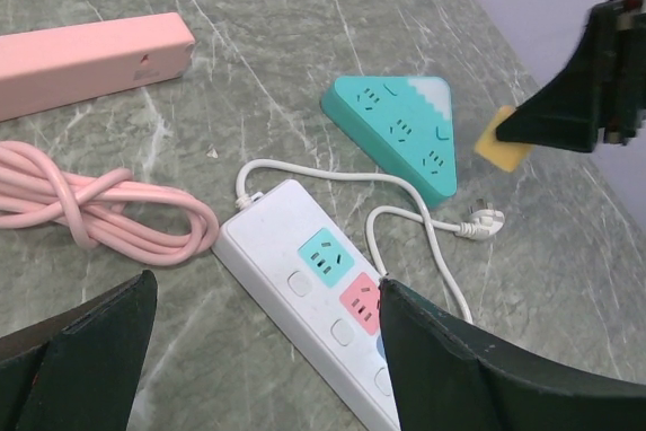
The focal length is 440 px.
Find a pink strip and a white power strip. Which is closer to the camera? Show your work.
Pink strip: pixel (47, 61), depth ≈ 26.0 cm
White power strip: pixel (315, 288), depth ≈ 28.9 cm
Compare the depths: 26.0 < 28.9
Closer: pink strip
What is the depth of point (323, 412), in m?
0.29
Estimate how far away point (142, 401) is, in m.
0.24
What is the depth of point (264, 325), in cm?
29.5
